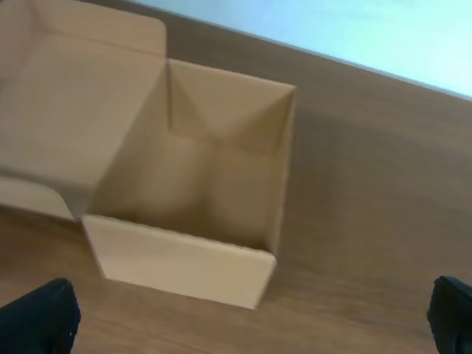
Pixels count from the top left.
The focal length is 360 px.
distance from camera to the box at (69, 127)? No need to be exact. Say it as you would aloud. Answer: twenty-eight centimetres
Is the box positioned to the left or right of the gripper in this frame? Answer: left
